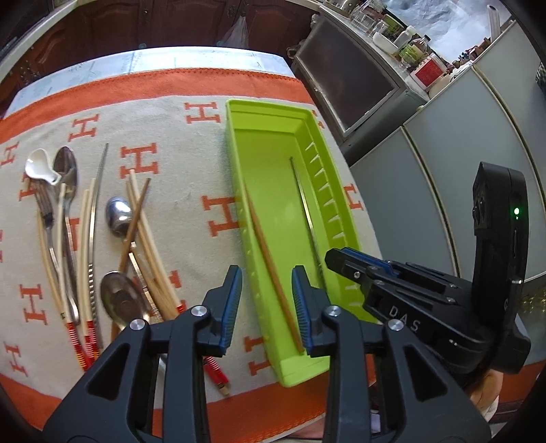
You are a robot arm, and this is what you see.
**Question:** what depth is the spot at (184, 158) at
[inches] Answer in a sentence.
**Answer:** Looking through the camera, the spot at (184, 158) is about 8.6 inches away.

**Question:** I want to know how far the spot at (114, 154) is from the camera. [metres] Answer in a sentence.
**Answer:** From where the picture was taken, the spot at (114, 154) is about 0.189 metres away.

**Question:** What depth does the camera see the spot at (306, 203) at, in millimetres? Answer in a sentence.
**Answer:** The spot at (306, 203) appears at a camera distance of 251 millimetres.

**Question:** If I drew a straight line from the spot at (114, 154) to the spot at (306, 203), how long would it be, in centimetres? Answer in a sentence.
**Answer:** The spot at (114, 154) and the spot at (306, 203) sit about 24.1 centimetres from each other.

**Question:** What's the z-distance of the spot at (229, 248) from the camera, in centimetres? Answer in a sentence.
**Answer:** The camera is separated from the spot at (229, 248) by 20.5 centimetres.

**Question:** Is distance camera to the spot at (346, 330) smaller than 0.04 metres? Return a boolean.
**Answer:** False

